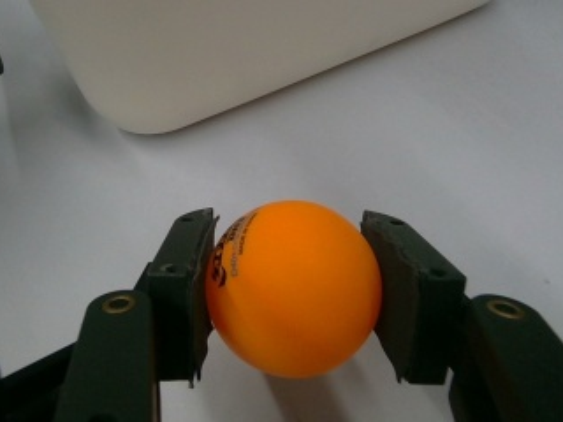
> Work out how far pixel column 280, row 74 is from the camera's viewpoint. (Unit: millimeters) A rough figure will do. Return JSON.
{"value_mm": 176}
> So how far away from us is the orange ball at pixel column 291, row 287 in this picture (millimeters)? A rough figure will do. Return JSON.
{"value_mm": 62}
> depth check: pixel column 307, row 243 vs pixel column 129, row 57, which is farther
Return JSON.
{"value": "pixel column 129, row 57"}
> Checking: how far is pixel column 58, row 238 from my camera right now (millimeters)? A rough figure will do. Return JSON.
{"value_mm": 150}
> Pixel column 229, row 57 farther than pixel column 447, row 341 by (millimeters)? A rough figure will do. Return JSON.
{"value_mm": 84}
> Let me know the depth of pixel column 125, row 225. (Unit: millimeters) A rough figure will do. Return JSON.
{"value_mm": 153}
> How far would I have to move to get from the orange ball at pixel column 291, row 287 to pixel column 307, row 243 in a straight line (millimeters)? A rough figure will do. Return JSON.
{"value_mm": 8}
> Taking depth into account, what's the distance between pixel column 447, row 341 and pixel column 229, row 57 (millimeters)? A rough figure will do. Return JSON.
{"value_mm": 131}
